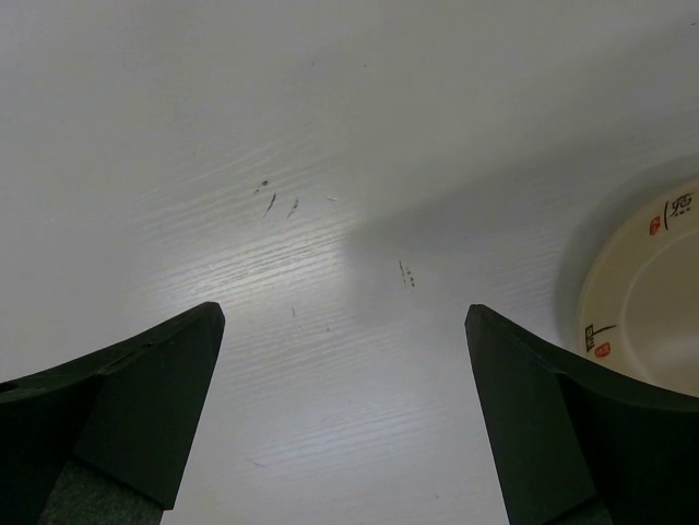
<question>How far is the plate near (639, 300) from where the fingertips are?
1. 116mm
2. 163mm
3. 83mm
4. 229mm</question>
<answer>2. 163mm</answer>
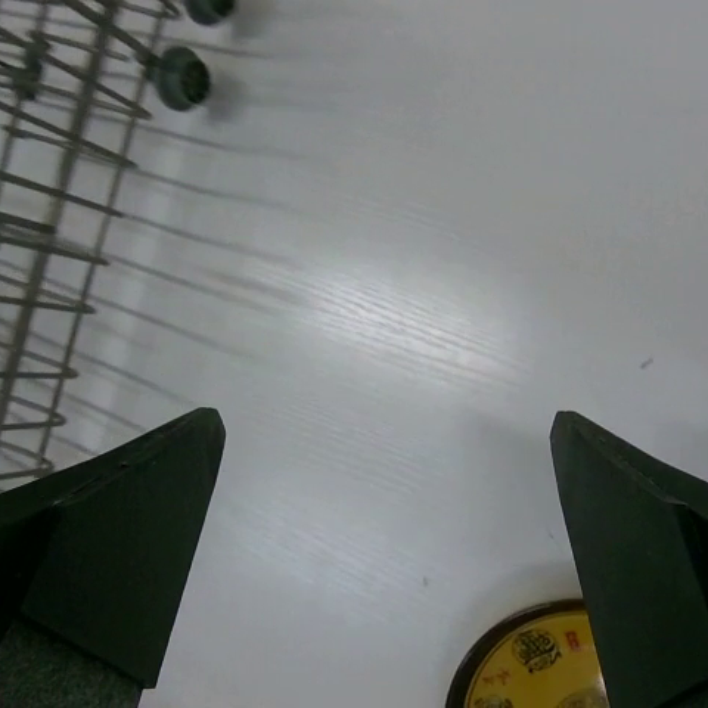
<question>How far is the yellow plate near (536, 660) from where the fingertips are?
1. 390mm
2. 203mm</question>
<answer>2. 203mm</answer>
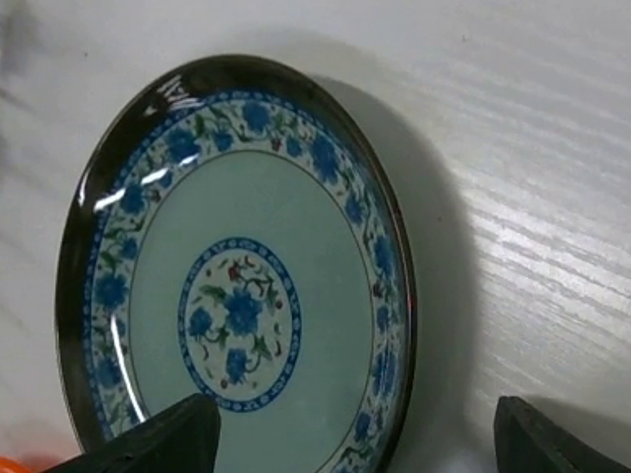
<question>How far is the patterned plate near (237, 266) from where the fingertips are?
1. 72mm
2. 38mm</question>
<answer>1. 72mm</answer>
